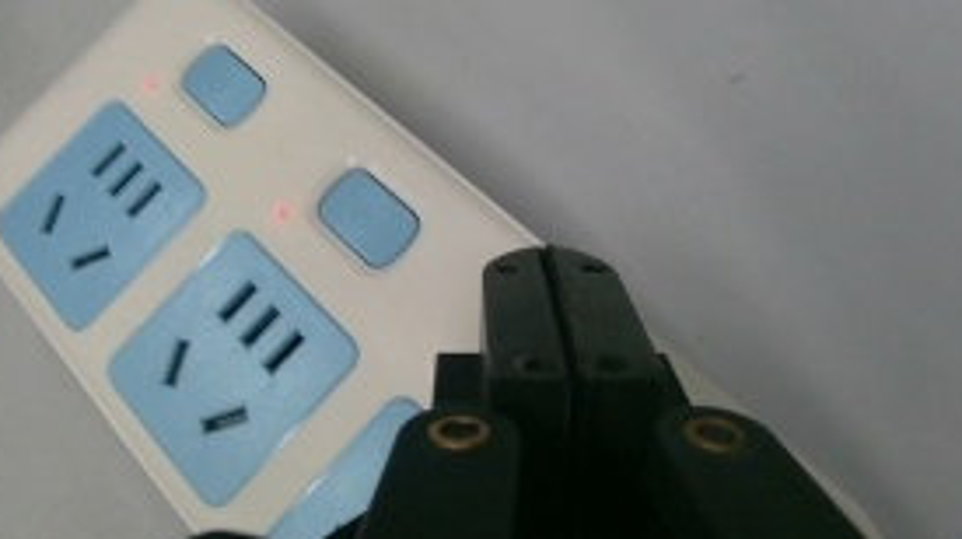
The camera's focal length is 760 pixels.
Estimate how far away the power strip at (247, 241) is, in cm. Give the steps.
Physical size ≈ 7.0 cm
Endpoints: (105, 415), (364, 99)
Size in pixels = √((364 − 105)² + (415 − 99)²) = 409 px
Depth = focal length × physical size ÷ size in pixels = 760 × 7.0 ÷ 409 = 13.0 cm
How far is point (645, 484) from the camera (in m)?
0.070
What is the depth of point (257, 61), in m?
0.143
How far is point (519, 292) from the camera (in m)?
0.089
